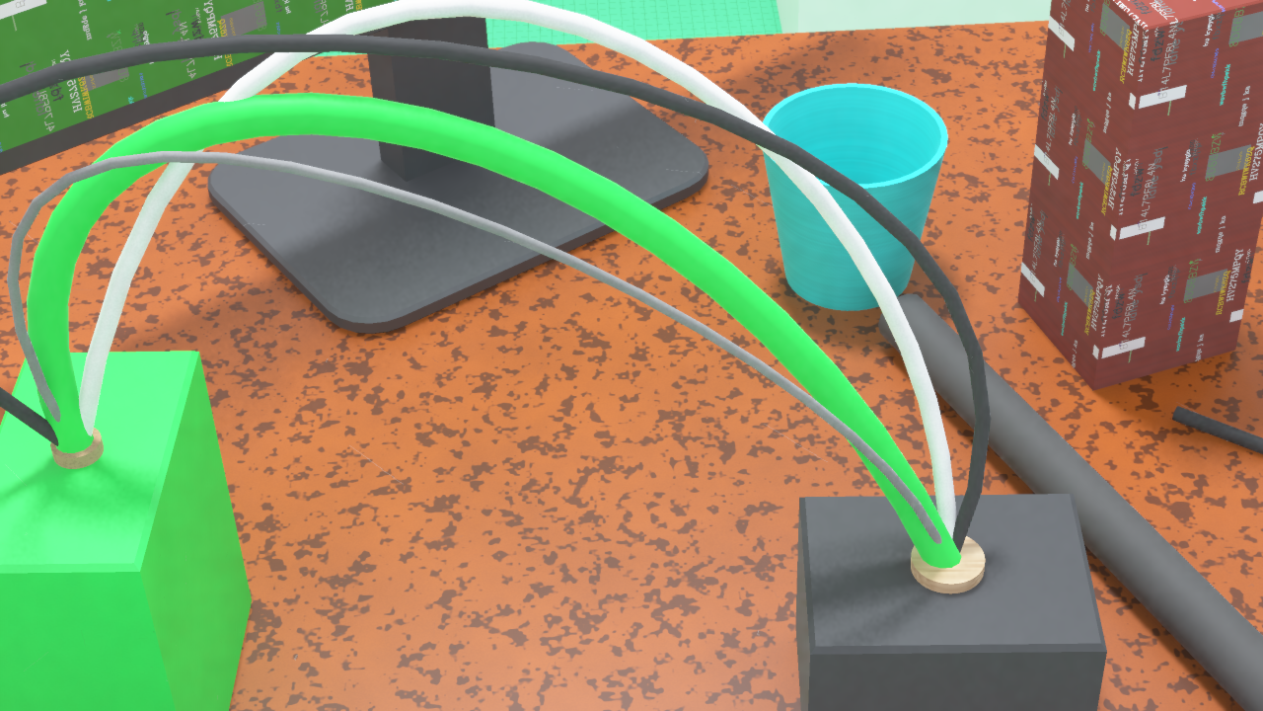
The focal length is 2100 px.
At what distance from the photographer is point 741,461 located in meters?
0.912

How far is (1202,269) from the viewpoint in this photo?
917mm

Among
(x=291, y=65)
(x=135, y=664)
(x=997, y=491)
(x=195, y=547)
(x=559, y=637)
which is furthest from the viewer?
(x=997, y=491)

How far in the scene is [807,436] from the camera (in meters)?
0.923

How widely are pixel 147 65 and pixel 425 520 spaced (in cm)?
23.8

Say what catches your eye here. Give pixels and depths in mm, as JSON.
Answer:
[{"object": "monitor", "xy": [332, 225], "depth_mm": 1039}]

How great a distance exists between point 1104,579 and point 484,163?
0.335 metres

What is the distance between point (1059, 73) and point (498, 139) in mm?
321

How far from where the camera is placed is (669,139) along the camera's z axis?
3.568ft

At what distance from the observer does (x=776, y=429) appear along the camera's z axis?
0.928 metres

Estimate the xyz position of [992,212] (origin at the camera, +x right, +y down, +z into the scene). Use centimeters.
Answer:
(18.0, -7.1, 104.7)

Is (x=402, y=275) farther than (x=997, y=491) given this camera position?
Yes

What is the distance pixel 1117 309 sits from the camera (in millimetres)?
913

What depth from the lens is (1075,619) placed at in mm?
736

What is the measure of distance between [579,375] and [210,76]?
0.215 metres

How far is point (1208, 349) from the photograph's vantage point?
3.121 feet

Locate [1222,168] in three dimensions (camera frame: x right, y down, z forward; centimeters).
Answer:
(24.9, -7.9, 88.3)

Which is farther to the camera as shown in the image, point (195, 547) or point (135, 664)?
point (195, 547)
